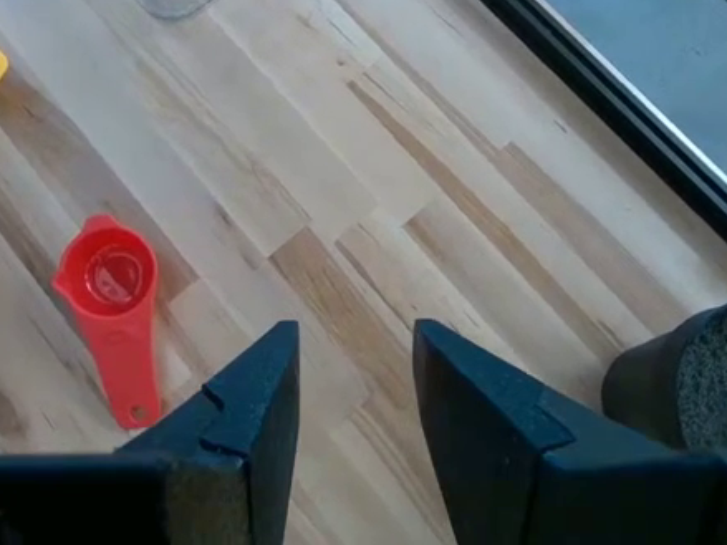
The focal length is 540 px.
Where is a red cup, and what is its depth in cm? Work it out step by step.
Location: (108, 267)
Edge pixels: (103, 214), (108, 398)
Size in the image = √((108 - 103)² + (398 - 214)²) = 184 px
Actual size ≈ 11.8 cm
Distance = focal length · actual size / size in the image = 540 · 11.8 / 184 = 34.6 cm
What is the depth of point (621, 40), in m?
1.46
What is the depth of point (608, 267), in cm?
39.5
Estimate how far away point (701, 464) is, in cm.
3.9
